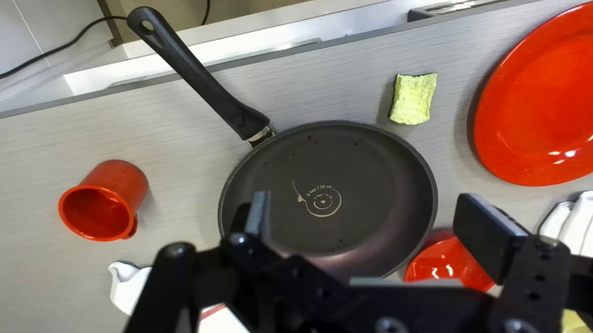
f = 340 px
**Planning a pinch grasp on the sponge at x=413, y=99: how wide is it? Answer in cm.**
roughly 5.1 centimetres

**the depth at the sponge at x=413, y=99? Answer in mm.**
Looks like 445 millimetres.

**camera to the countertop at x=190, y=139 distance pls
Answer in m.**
I'd say 0.479 metres.

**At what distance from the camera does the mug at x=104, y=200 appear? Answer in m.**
Approximately 0.498 metres.

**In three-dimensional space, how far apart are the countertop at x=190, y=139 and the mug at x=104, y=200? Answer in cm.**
I get 16.0 centimetres.

